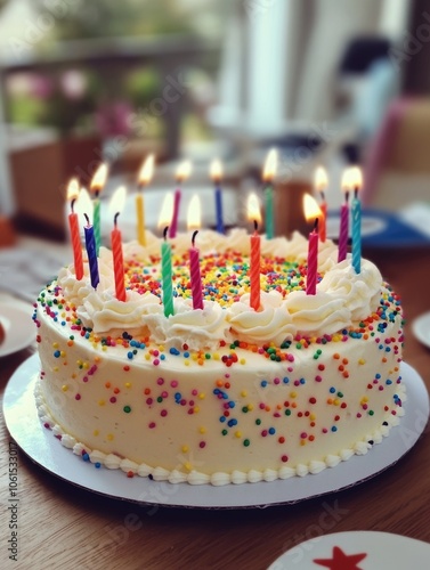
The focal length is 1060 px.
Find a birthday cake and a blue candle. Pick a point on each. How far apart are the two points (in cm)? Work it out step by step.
Birthday cake: pixel (219, 363), depth ≈ 60.5 cm
Blue candle: pixel (356, 220), depth ≈ 67.2 cm
Difference in the image plane ≈ 12.2 cm
Depth difference = 67.2 - 60.5 = 6.7 cm
Total distance = sqrt(difference in the image plane^2 + depth difference^2) = sqrt(12.2^2 + 6.7^2) = 13.9 cm
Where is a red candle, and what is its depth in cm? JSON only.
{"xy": [118, 243], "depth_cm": 64.1}
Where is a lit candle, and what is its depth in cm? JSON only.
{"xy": [254, 252], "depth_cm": 63.0}
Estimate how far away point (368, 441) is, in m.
0.642
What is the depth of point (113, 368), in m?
0.612
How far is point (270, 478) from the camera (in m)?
0.612
